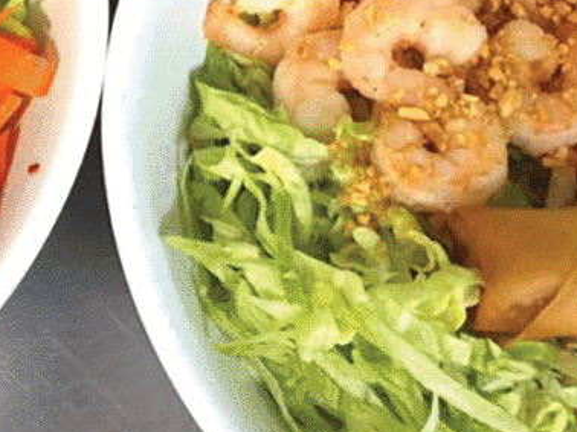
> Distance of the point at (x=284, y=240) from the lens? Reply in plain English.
Measured from the camera, the point at (x=284, y=240) is 366 mm away.
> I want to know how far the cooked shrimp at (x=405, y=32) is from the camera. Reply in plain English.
Along the camera's viewing axis, the cooked shrimp at (x=405, y=32) is 362 mm out.
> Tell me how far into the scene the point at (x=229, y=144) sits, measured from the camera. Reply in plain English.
The z-distance from the camera to the point at (x=229, y=144) is 375 mm.
